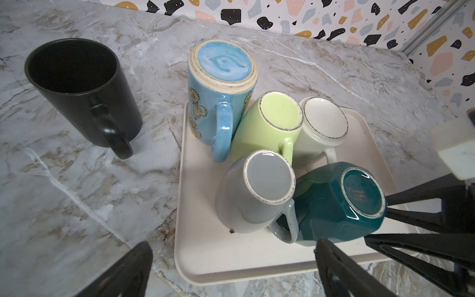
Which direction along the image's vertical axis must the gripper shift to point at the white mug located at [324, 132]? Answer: up
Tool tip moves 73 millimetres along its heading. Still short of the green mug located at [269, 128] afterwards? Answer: yes
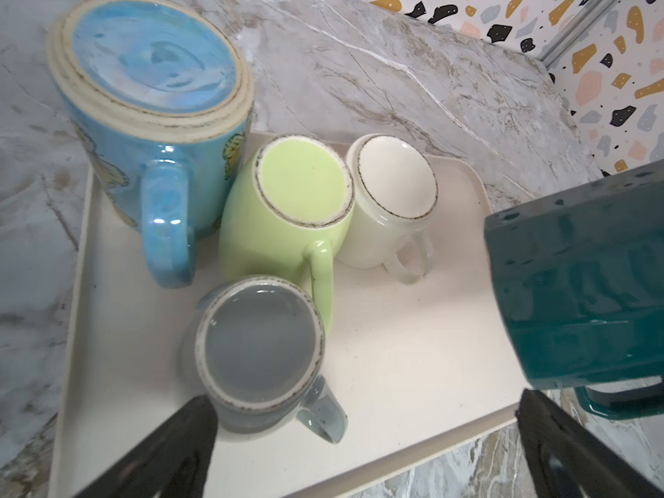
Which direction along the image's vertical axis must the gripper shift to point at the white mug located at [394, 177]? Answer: up
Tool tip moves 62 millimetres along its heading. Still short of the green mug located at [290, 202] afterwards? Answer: yes
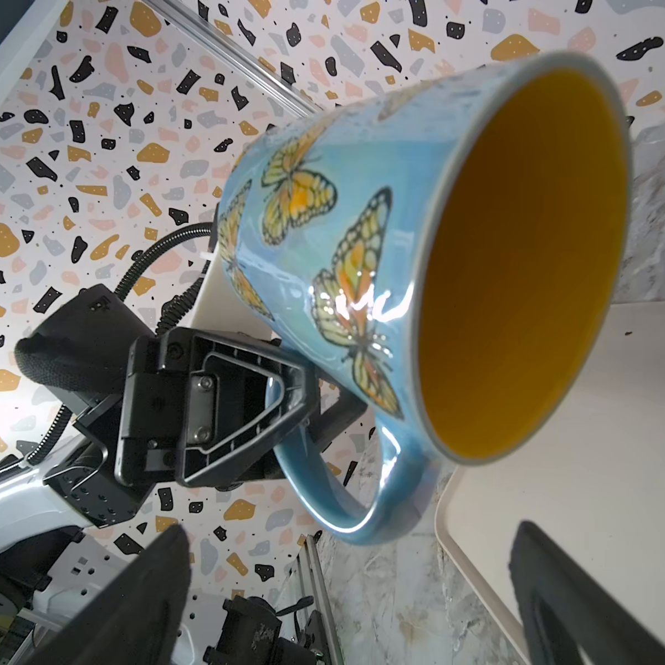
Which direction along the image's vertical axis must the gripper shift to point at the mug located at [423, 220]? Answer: up
